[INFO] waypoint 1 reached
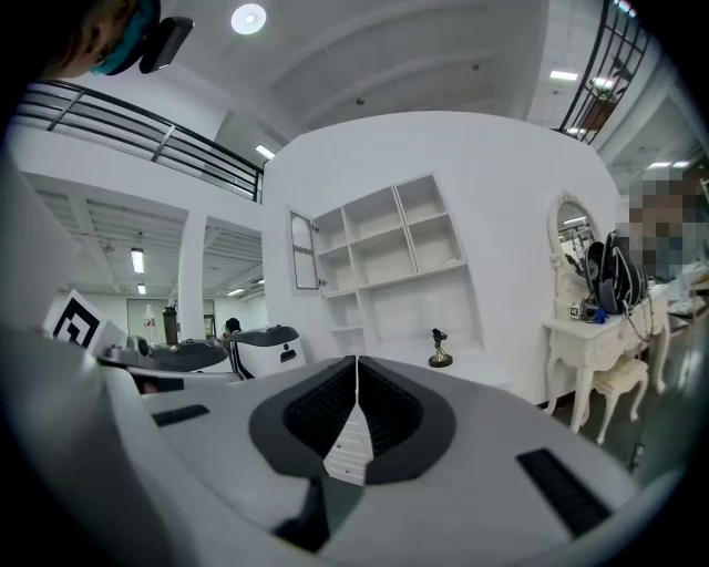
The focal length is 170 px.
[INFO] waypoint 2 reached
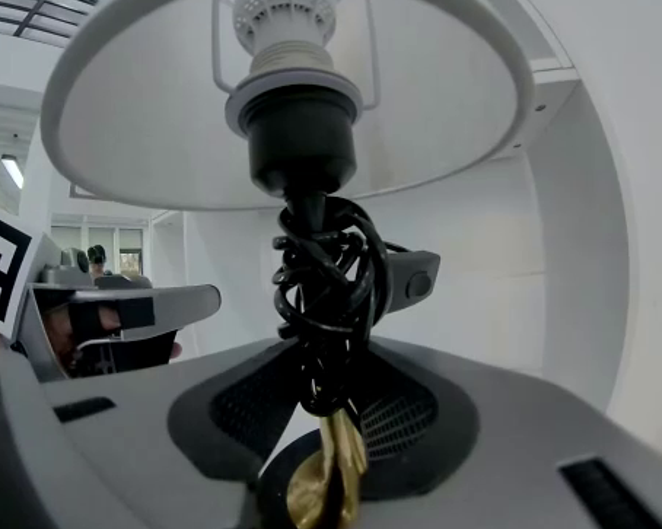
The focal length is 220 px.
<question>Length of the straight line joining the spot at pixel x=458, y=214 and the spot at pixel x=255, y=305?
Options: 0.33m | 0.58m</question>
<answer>0.58m</answer>
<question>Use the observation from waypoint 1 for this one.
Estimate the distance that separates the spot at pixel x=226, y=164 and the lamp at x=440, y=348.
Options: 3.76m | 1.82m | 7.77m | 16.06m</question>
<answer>3.76m</answer>
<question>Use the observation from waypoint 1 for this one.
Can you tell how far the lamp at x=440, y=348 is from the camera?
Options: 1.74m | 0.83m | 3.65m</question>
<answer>0.83m</answer>
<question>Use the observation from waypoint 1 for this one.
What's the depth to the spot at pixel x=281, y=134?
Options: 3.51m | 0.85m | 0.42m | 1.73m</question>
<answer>3.51m</answer>
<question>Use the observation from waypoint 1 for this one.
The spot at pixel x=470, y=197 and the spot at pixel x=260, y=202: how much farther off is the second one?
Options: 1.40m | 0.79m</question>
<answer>1.40m</answer>
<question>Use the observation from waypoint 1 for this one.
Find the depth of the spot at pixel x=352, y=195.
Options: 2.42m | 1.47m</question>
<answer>1.47m</answer>
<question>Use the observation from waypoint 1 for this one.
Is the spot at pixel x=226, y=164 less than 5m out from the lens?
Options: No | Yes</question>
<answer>Yes</answer>
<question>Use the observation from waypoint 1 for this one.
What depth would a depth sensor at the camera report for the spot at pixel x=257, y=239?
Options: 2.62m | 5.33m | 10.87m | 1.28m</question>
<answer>2.62m</answer>
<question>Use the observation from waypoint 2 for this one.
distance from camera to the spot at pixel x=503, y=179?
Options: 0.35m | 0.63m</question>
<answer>0.35m</answer>
